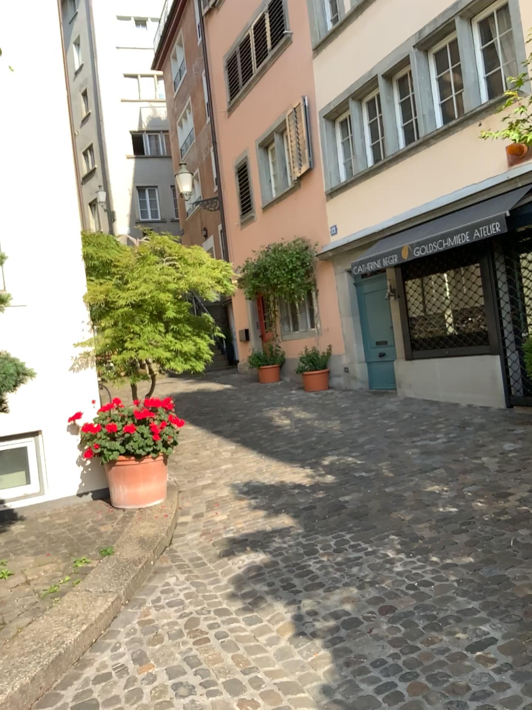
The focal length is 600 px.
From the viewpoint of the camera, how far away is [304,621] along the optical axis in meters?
2.84

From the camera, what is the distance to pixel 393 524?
12.9 ft

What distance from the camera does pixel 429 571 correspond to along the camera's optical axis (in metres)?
3.21

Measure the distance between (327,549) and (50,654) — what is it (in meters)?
1.70

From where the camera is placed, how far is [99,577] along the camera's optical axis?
3.42 meters

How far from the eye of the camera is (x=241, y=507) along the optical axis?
465cm

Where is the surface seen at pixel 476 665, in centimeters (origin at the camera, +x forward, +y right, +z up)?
(234, 83, -123)

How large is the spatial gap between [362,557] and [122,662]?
58.6 inches

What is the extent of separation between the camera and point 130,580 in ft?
11.3

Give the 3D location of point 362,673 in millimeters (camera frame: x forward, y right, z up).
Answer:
(2387, 385, -1286)

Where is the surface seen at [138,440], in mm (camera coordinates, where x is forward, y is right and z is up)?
(4688, -1012, -693)

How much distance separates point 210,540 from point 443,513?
159cm

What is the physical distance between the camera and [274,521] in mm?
4258

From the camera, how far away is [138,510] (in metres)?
4.78

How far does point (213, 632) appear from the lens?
2.82 meters
